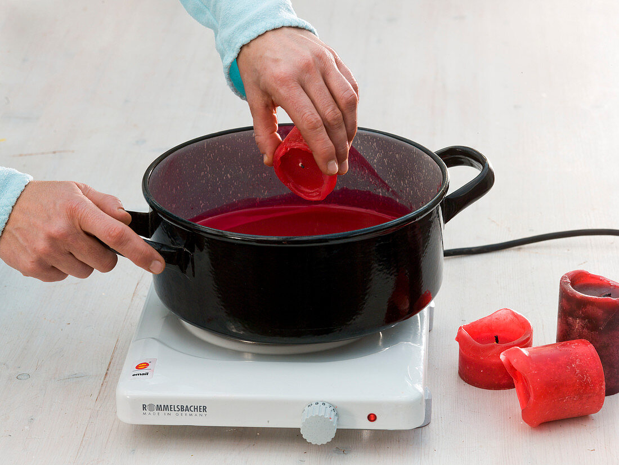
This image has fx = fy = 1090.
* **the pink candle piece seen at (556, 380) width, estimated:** 67 mm.
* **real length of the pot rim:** 243 mm.
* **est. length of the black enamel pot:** 305 mm.
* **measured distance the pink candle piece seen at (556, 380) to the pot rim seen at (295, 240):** 260 mm.
